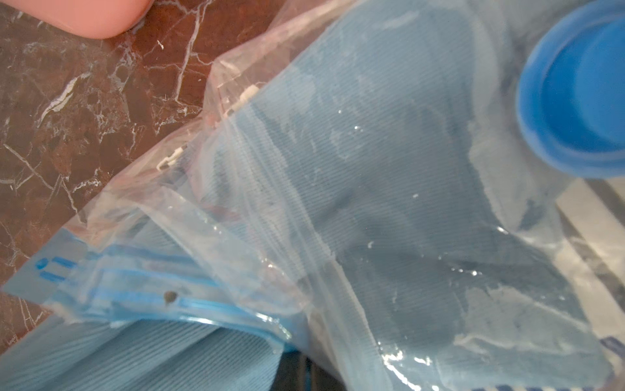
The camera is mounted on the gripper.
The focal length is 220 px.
Question: Compare point x=130, y=154 with point x=49, y=189: which one is closer to the camera? Reply in plain English.
Answer: Weighing point x=130, y=154 against point x=49, y=189 for camera distance, the nearer is point x=130, y=154.

Question: Estimate how far from the lens point x=167, y=39 is. Measure in centimeters. Reply in plain English.
Answer: The camera sees point x=167, y=39 at a depth of 22.0 cm.

Question: At what distance from the camera does point x=173, y=77 appear, in centimeters? Reply in plain English.
Answer: Point x=173, y=77 appears at a camera distance of 21.7 cm.

